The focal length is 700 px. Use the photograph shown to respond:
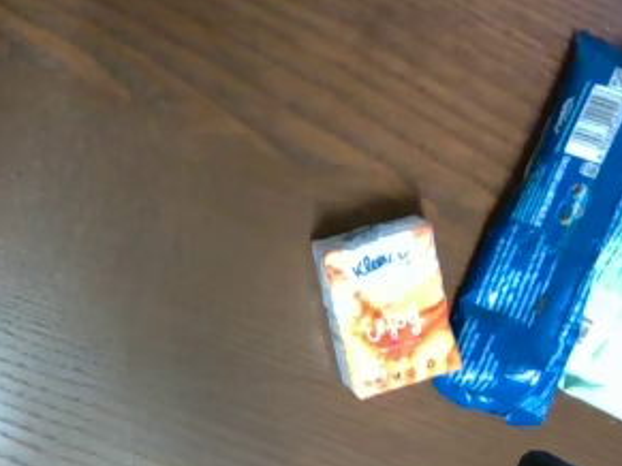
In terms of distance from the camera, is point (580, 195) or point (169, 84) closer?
point (169, 84)

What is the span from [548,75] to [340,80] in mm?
108

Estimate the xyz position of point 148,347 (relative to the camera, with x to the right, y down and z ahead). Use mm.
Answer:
(-78, 55, 322)

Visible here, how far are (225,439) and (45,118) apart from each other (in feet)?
0.579

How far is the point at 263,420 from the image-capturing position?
13.57 inches

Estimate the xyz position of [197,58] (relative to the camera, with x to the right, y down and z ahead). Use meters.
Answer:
(-0.053, -0.080, 0.317)

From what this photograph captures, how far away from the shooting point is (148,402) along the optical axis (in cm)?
32.5

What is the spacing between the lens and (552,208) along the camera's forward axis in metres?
0.355

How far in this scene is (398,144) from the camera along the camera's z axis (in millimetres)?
354

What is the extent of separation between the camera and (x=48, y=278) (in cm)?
30.3

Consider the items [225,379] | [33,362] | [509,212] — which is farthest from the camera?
[509,212]

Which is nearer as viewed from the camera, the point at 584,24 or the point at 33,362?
the point at 33,362

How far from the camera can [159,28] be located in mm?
310

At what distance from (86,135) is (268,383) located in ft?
0.487

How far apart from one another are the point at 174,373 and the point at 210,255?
59 millimetres

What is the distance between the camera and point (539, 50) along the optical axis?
0.374 meters

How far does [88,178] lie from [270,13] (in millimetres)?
114

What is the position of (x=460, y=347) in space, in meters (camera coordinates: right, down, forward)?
(0.070, 0.056, 0.358)

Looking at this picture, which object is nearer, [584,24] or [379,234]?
[379,234]

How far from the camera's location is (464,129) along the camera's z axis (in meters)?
0.365

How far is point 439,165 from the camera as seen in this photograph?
0.362 metres

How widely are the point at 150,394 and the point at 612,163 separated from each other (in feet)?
0.789

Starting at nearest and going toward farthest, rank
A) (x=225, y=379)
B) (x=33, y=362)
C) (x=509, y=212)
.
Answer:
1. (x=33, y=362)
2. (x=225, y=379)
3. (x=509, y=212)
